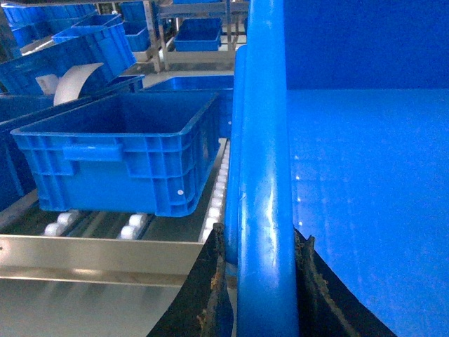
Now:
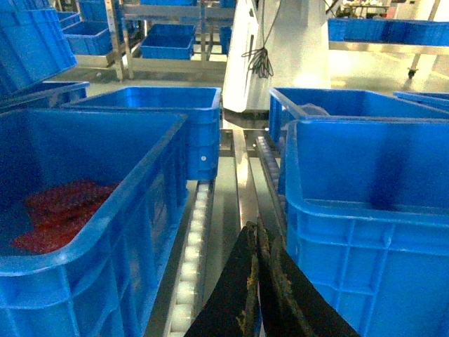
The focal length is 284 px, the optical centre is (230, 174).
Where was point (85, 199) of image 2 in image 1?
hidden
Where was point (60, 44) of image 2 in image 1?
[126, 48]
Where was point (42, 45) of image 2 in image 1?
[116, 50]
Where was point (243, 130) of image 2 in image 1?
hidden
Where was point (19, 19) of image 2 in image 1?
[104, 34]
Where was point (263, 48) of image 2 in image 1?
hidden
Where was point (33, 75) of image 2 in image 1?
[114, 71]
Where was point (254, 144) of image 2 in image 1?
hidden
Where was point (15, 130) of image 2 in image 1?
[114, 106]
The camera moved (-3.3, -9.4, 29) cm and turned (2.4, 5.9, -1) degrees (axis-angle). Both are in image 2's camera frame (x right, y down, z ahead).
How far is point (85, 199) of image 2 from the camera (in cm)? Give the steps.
In image 1: hidden, so can't triangulate
Depth by eye ≈ 46.4 cm
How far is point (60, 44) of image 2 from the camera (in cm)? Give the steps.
In image 1: (126, 48)
Lens distortion: small
With the camera's turn undone = (126, 48) rotated by (-2.4, -5.9, 1) degrees = (96, 55)
Disparity in x = 96 − 60 = 36 px
Pixels from centre = 96 − 230 = -134 px
Depth = (focal length × move right − pixels from centre × move ahead) / disparity = (284 × (-3.3) − (-134) × 29) / 36 = (-937.2 − (-3886)) / 36 = 2948.8 / 36 = 81.9 cm
